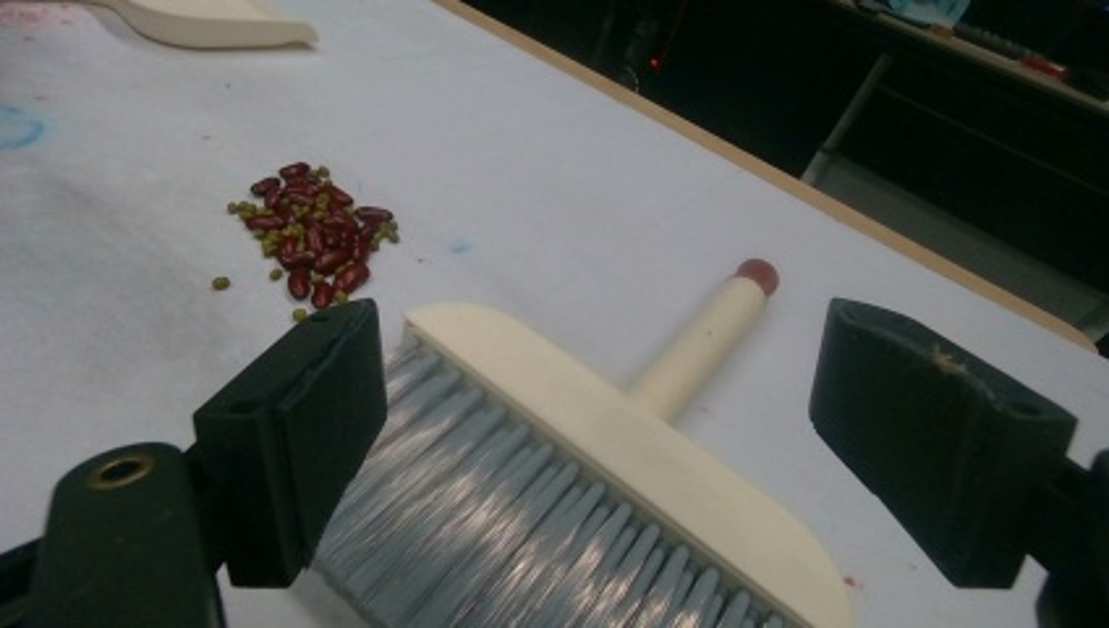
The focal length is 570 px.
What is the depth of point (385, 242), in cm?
25.4
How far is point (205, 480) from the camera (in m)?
0.064
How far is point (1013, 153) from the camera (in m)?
1.313
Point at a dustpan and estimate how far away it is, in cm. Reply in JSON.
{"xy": [221, 30], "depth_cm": 34.3}
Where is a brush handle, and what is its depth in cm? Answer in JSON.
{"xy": [678, 372], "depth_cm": 21.0}
